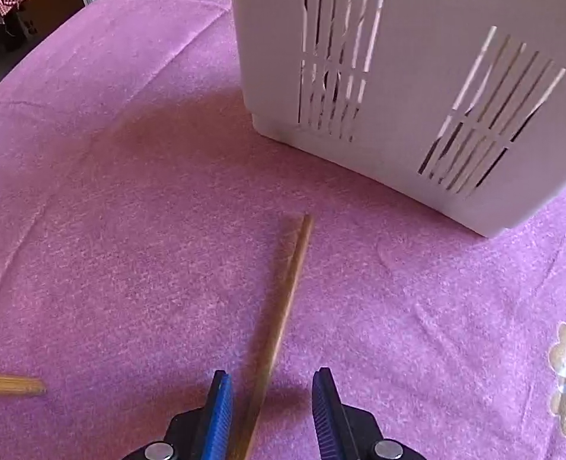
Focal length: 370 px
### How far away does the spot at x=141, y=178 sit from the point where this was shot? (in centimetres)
16.4 centimetres.

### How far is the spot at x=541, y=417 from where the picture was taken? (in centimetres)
11.6 centimetres.

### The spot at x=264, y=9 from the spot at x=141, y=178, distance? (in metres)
0.097 metres.

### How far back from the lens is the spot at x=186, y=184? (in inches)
6.4 inches.

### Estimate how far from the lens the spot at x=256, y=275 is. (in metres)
0.143 metres.

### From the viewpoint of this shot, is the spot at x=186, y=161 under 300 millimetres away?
Yes.

